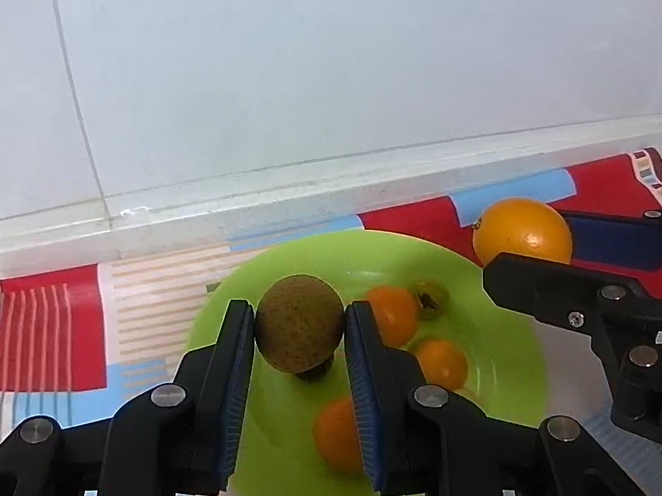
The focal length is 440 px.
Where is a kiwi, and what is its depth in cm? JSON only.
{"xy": [301, 311], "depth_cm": 11.3}
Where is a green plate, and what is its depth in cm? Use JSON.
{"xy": [281, 477], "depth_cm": 19.1}
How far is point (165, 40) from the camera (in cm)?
24.4
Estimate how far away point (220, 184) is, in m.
0.317
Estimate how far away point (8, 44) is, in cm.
21.0
